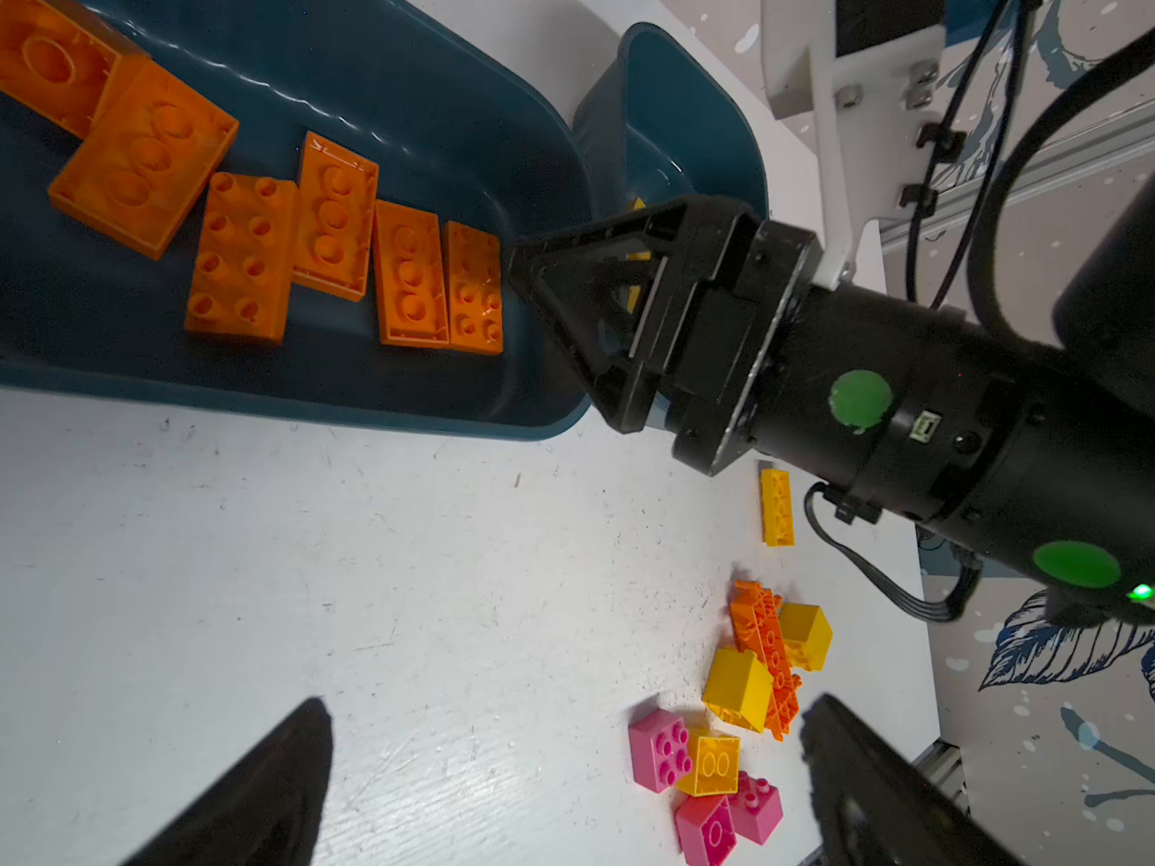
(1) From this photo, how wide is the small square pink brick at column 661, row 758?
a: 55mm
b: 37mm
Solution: b
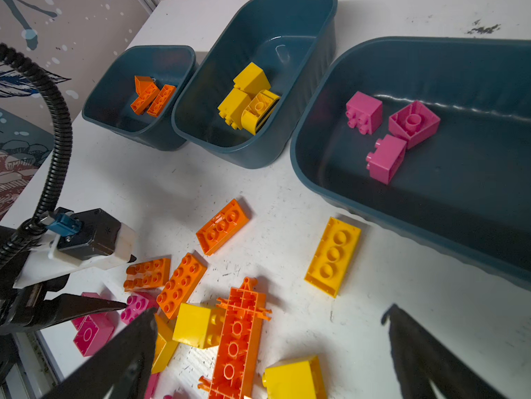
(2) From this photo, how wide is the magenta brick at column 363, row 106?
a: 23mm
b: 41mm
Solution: b
